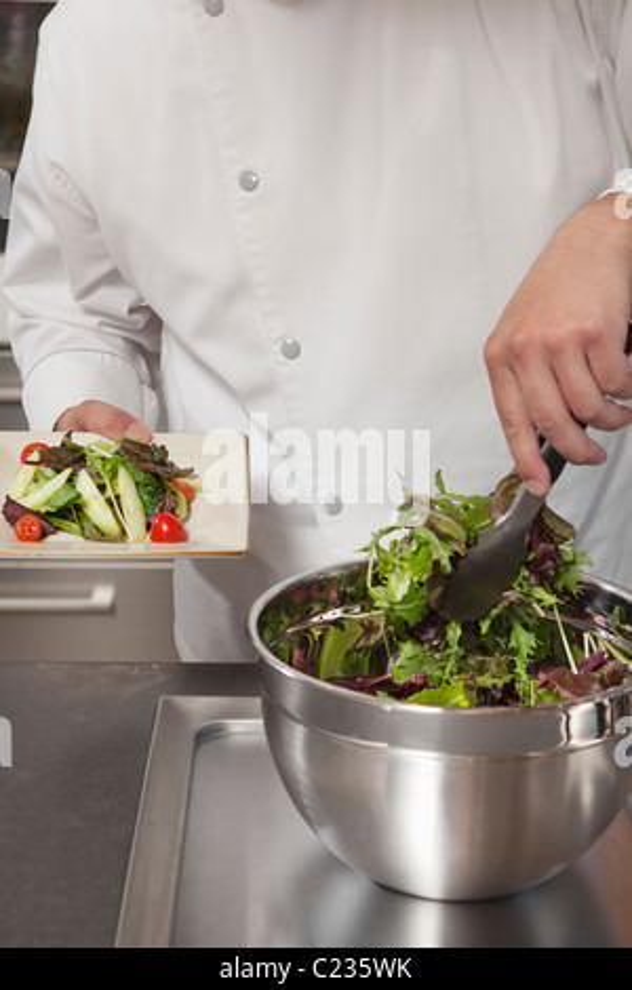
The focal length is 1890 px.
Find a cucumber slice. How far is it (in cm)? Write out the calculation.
Location: (131, 506)
Opposite edges: (121, 464), (140, 542)
Span in pixels = sqrt((140 - 121)^2 + (542 - 464)^2) = 80 px
Real span ≈ 7.5 cm
Depth = focal length * real span / span in pixels = 1890 * 7.5 / 80 = 177.2 cm
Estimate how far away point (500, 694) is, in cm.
128.8
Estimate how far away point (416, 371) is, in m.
1.712
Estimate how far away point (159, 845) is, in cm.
131.5
